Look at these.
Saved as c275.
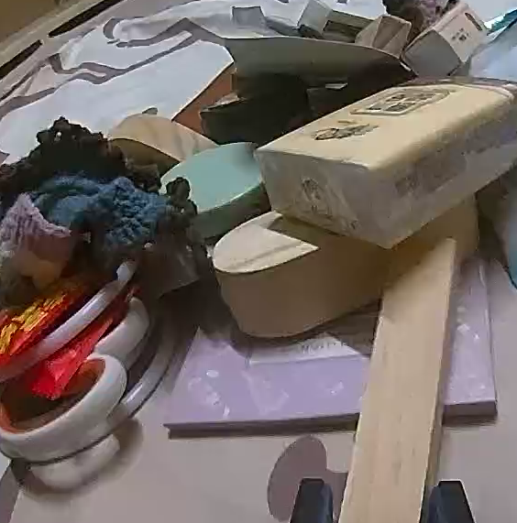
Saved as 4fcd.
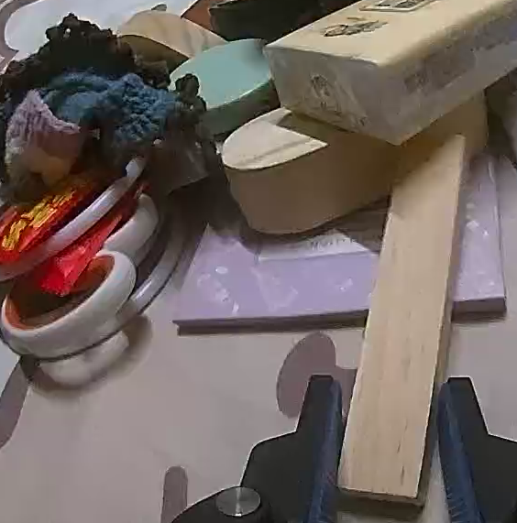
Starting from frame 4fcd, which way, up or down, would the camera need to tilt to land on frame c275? Up.
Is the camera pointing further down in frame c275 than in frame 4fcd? No.
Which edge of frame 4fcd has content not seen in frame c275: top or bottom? Bottom.
